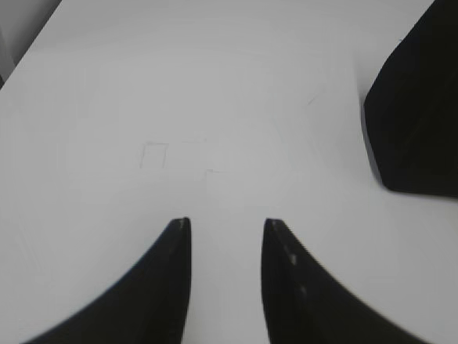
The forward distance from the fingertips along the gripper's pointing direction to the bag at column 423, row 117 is 24 cm.
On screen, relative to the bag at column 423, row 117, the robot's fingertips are lower.
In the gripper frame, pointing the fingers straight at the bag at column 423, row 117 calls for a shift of 18 cm to the right and 3 cm down.
